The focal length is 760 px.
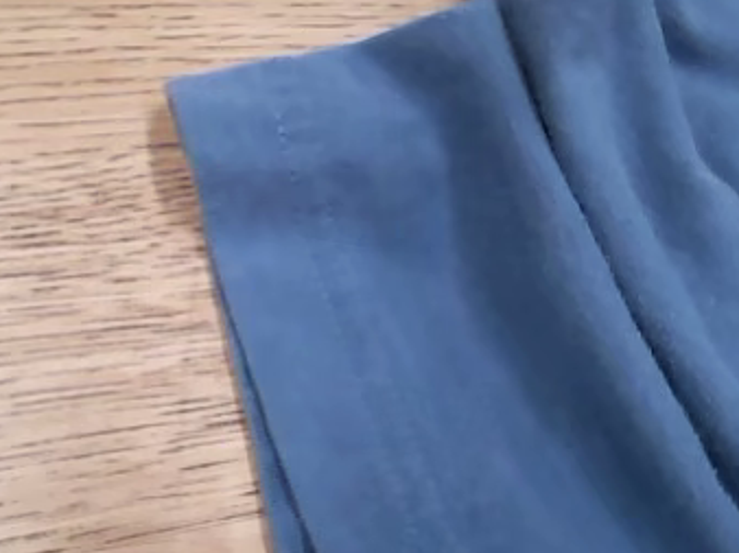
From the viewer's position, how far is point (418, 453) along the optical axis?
13.8cm

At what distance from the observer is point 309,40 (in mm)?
175

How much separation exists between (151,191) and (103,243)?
0.01 meters

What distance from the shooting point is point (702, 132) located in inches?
6.88

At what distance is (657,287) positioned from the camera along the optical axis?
0.15 meters

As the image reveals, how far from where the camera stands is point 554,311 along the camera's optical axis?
146 mm

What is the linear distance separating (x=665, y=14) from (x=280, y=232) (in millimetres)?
106

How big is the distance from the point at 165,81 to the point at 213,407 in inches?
2.57

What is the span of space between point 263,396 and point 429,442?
32 millimetres

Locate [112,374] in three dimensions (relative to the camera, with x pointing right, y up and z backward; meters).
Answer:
(-0.048, -0.018, -0.139)

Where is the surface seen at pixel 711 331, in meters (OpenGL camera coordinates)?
(0.068, -0.011, -0.152)

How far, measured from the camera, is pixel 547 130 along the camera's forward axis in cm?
15.8

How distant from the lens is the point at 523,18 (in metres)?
0.16

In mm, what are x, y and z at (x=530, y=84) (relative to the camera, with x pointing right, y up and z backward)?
(33, 39, -159)

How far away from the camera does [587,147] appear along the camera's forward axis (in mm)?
155

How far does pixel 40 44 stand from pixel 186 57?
3.0cm

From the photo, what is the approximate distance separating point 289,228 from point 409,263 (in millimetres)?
25

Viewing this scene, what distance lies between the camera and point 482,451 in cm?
13.9
